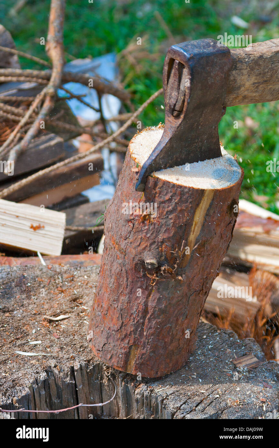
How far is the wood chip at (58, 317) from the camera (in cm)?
208.2
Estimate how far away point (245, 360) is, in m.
1.937
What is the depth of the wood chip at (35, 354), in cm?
186.6
